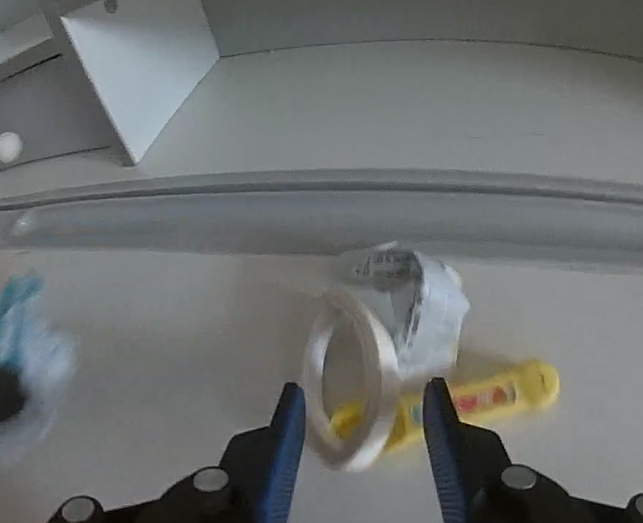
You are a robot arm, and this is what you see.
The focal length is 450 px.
**Looking at this photo, what's the depth of the surface at <538, 489>, in cm?**
~6.8 cm.

**If I'm looking through this camera, how far away is the yellow tube near <497, 393>, in cm?**
~12.7 cm.

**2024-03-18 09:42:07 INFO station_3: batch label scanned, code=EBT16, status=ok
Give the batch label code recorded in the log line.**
The batch label code is EBT16.

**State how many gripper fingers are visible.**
Two gripper fingers

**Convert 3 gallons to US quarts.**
12 quarts

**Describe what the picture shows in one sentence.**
Two dark gripper fingers point toward a white ring, a crumpled white and silver wrapper and a yellow tube-shaped object on a pale surface, with a blurry blue and clear item at the left edge.

